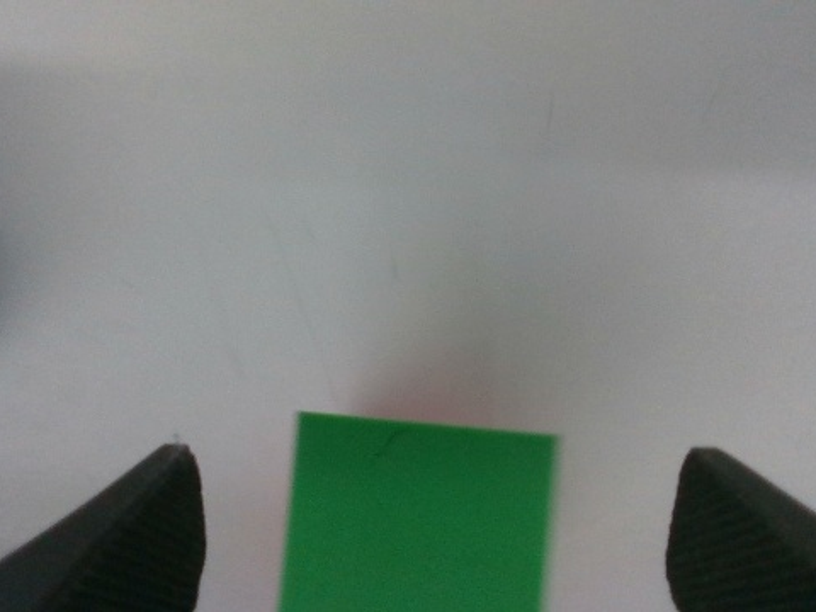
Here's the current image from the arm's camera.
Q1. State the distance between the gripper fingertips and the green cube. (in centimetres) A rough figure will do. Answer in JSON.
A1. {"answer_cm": 1}

